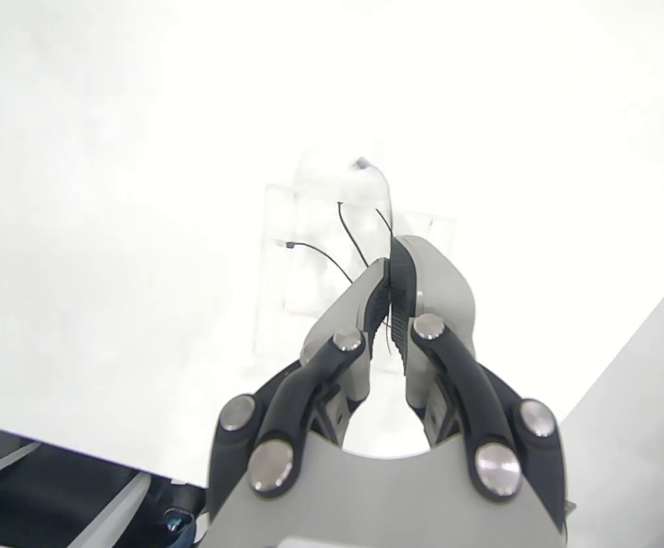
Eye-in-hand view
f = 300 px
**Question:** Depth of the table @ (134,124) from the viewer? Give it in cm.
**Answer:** 18.2

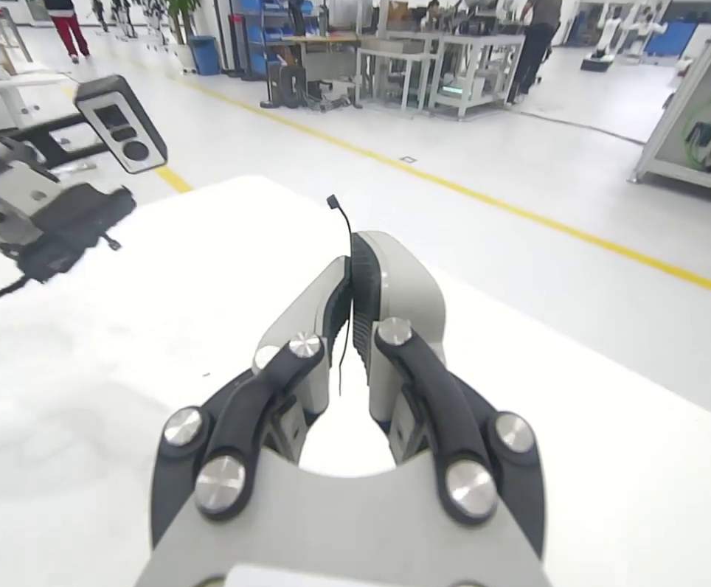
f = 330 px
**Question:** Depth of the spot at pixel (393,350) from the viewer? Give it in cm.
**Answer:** 8.5

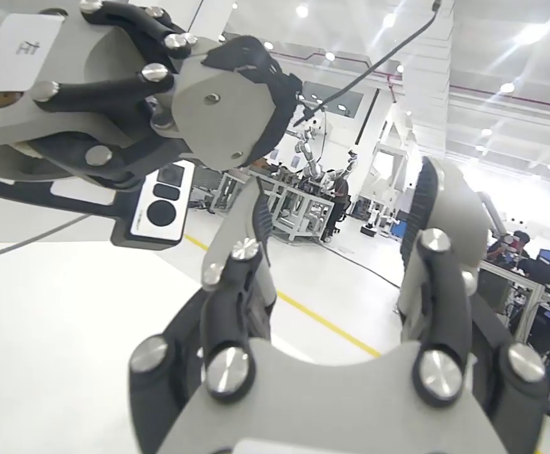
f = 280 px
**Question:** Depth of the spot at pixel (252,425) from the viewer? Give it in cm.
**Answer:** 5.9

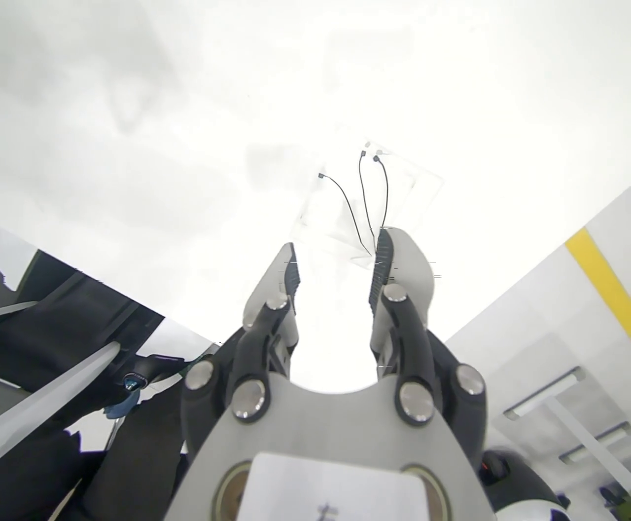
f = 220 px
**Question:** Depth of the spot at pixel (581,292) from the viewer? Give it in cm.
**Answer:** 109.1

